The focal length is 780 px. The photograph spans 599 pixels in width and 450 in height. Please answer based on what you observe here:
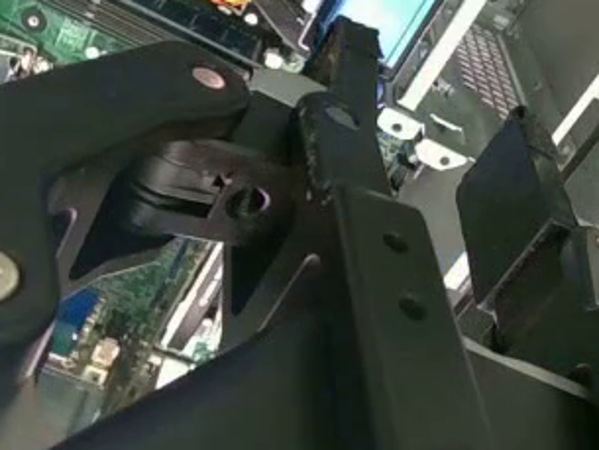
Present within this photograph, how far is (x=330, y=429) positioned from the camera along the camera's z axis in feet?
0.248

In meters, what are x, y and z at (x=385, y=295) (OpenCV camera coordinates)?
(0.009, 0.007, 0.083)

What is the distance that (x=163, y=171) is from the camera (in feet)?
0.353

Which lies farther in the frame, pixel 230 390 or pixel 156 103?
pixel 156 103

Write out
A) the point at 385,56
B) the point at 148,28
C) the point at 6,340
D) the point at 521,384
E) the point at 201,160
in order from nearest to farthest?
the point at 6,340 < the point at 521,384 < the point at 201,160 < the point at 385,56 < the point at 148,28

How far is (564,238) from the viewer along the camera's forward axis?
124 mm

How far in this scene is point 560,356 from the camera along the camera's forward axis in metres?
0.105

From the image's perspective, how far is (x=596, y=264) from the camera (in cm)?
11.4

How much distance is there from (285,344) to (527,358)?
0.048 metres

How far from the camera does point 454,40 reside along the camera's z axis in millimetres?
214

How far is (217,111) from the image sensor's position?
10.8cm

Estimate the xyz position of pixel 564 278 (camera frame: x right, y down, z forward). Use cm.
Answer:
(4.0, 0.8, 11.7)

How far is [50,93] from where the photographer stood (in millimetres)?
95

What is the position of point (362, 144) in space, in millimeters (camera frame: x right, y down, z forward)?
(9, -12, 114)

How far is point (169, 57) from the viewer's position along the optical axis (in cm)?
11.2

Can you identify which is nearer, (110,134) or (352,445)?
(352,445)

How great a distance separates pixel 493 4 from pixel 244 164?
0.279 m

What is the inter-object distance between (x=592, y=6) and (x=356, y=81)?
0.183 meters

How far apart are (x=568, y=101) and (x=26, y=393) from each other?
0.234m

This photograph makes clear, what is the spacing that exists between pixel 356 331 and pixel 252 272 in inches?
1.51

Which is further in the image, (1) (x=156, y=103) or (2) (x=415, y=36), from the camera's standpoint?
(2) (x=415, y=36)

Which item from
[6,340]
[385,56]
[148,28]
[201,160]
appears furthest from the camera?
[148,28]
